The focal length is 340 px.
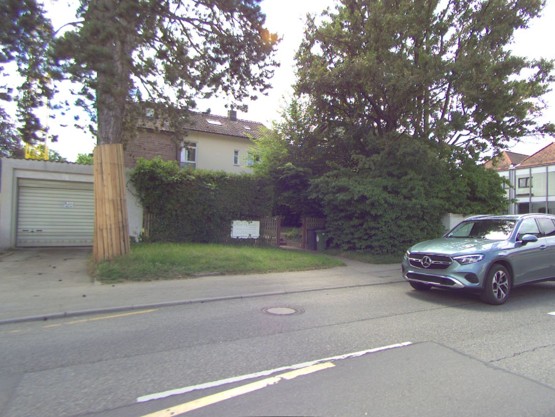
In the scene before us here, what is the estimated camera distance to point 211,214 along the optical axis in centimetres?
1416

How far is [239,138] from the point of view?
2783 centimetres

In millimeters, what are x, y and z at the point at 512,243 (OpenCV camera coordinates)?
(4586, 652, 6581)

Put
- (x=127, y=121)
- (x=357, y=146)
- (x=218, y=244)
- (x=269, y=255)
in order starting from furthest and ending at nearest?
(x=357, y=146), (x=127, y=121), (x=218, y=244), (x=269, y=255)

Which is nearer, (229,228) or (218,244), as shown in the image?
(218,244)

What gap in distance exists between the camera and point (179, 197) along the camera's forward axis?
1369 cm

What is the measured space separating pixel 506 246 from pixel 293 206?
36.9ft

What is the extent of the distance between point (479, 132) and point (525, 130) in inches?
62.4

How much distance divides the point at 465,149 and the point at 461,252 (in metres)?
9.66

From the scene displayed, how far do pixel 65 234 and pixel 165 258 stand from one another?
6.25 m

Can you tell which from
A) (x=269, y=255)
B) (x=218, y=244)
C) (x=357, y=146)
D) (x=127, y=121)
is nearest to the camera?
(x=269, y=255)

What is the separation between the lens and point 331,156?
611 inches

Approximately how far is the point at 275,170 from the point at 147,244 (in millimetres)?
6929

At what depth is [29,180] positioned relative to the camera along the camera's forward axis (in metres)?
12.4

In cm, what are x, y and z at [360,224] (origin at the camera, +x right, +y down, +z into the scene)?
(313, 58, 1283)

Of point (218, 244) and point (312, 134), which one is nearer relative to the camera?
point (218, 244)

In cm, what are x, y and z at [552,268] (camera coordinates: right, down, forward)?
(586, 121, 717)

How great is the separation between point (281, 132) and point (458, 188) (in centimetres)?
735

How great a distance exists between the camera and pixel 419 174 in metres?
12.4

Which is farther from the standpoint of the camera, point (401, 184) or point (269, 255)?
point (401, 184)

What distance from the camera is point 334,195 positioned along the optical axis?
12811mm

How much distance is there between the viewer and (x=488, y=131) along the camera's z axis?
45.7 ft

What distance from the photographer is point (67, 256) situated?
10561 millimetres
